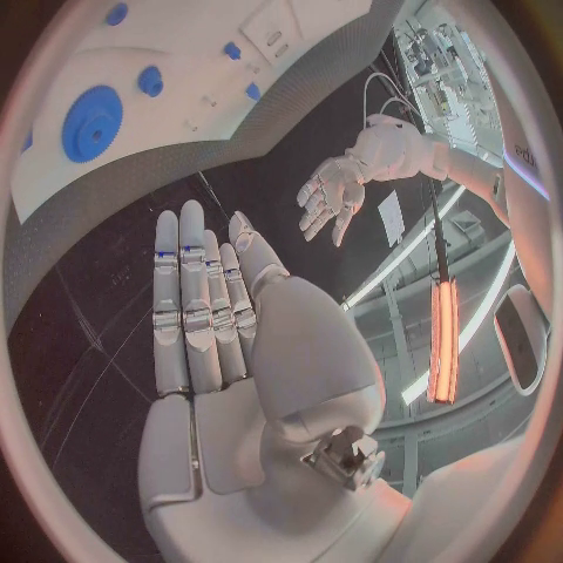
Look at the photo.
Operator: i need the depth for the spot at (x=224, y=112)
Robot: about 21.2 cm
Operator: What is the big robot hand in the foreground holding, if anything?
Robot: Nothing that I can see
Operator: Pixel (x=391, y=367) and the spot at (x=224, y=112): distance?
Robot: about 318.6 cm
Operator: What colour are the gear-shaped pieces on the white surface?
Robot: Blue
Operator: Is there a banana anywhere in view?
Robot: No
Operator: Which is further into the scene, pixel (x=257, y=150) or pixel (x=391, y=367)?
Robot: pixel (x=391, y=367)
